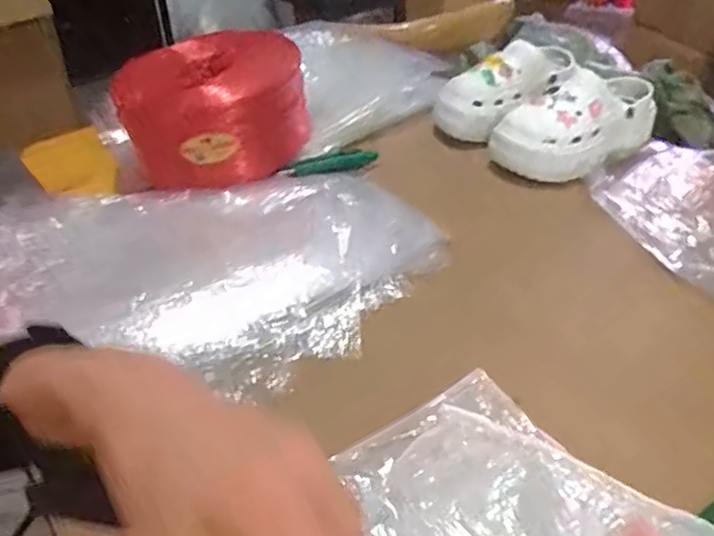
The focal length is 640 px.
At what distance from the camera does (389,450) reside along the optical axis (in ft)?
1.802

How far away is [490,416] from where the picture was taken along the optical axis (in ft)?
1.926

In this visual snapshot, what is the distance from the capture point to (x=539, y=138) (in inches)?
34.05

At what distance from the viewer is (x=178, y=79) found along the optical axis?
832 mm

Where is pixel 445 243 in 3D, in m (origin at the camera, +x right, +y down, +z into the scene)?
(0.109, -0.030, 0.786)

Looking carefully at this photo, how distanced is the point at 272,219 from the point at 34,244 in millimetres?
270

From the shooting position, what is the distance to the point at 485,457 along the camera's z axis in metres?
0.539

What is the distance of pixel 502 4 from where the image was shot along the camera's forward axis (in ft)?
4.349

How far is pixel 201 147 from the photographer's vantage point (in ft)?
2.620

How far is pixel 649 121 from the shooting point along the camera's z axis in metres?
0.943

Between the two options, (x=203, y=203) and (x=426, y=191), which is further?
(x=426, y=191)

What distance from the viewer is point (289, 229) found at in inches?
29.00

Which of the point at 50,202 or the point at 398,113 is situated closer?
the point at 50,202

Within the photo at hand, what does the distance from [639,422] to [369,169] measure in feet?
1.537

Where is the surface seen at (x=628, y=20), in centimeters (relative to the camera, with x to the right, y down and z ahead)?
(96.9, -88.4, 228.7)

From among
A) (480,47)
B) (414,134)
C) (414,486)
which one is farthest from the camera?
(480,47)

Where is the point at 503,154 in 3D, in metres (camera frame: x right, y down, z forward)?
(0.208, -0.160, 0.904)

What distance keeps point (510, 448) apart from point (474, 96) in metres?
0.554

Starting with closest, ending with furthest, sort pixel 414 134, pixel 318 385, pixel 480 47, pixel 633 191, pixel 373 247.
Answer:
pixel 318 385 → pixel 373 247 → pixel 633 191 → pixel 414 134 → pixel 480 47

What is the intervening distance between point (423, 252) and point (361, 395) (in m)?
0.200

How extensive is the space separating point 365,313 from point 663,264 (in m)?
0.363

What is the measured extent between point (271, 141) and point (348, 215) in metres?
0.168

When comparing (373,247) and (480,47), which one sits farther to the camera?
(480,47)
